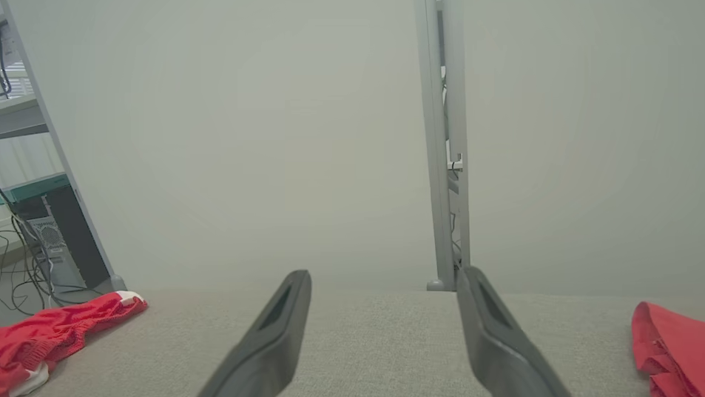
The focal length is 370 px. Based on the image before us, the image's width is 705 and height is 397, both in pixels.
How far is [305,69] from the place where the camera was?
69.9cm

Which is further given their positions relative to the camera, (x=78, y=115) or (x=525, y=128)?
(x=78, y=115)

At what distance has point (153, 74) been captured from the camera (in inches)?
30.31

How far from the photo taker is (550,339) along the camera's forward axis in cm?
32.8

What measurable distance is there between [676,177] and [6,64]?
1.56m

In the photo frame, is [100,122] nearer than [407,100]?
No

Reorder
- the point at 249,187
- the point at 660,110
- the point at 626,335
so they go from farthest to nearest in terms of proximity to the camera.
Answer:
the point at 249,187, the point at 660,110, the point at 626,335

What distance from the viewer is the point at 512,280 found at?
2.225 ft

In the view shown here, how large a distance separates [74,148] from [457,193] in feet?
2.85

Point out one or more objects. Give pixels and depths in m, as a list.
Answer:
- computer tower (65, 247): 1.229 m

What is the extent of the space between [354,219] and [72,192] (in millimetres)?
1025

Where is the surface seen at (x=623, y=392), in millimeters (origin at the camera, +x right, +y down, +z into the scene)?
(205, 147, 248)

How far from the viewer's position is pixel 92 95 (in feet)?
2.67

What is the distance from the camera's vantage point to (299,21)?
679 mm

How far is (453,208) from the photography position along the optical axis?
27.38 inches

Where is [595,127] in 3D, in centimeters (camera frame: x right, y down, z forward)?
(39.6, -11.6, 56.3)

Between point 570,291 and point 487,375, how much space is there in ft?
2.25

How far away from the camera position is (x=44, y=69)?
0.82m
